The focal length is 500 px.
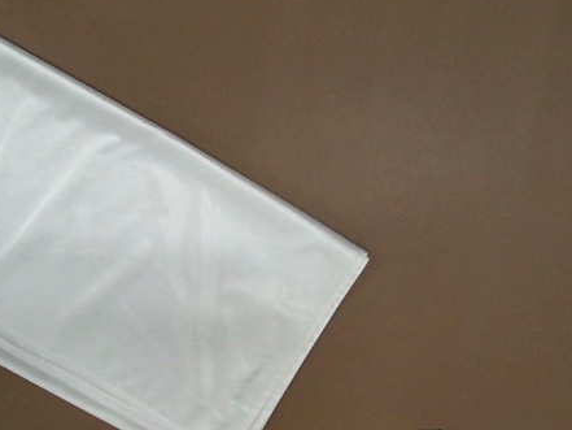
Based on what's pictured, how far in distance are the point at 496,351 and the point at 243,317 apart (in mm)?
324

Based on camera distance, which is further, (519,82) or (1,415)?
(1,415)

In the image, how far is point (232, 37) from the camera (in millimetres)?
617

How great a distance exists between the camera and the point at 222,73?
2.031ft

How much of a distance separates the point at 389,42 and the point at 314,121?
0.422 ft

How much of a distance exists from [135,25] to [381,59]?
0.972ft

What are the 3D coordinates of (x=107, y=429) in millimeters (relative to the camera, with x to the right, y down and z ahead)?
(-233, 278, 639)

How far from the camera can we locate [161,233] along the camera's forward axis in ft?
2.059

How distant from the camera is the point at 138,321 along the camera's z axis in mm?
633

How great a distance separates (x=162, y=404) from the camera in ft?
2.080

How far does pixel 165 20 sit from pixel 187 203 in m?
0.218

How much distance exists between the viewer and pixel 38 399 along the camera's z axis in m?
0.640

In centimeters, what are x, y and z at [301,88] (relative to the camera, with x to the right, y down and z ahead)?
(1.9, -15.0, 61.5)

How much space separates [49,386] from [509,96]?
67.7cm

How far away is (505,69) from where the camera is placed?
602 mm

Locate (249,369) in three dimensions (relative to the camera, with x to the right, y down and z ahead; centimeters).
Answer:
(-4.6, 19.7, 62.8)

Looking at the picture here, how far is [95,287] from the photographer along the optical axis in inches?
24.96

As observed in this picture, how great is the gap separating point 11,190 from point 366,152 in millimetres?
440

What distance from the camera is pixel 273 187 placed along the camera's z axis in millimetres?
621
